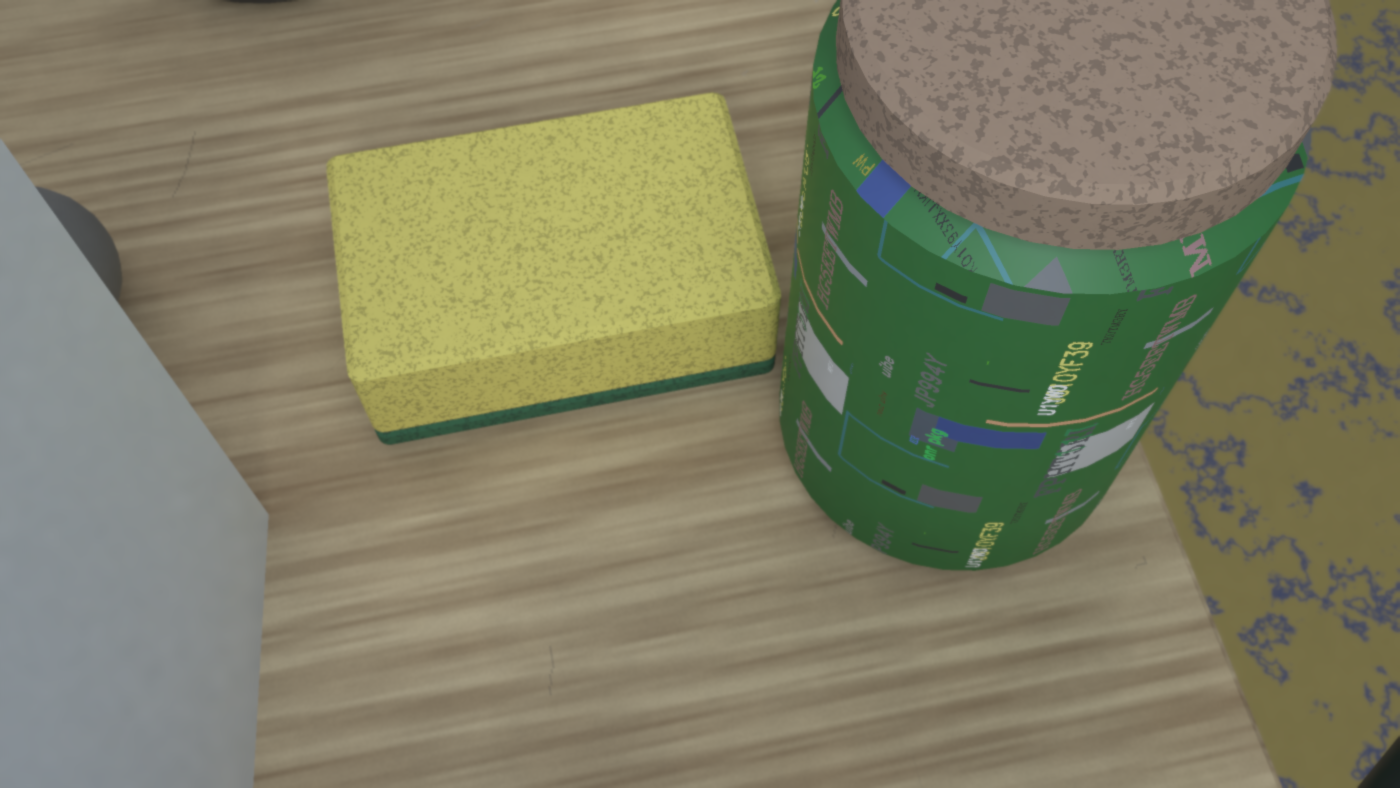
Of the spot at pixel (1028, 109) and the spot at pixel (555, 323), the lower depth value goes to the spot at pixel (1028, 109).
Taking depth into account, the sponge at (550, 267) and the spot at pixel (555, 323) are 15 millimeters apart.
From where the picture was taken, the sponge at (550, 267) is about 309 millimeters away.
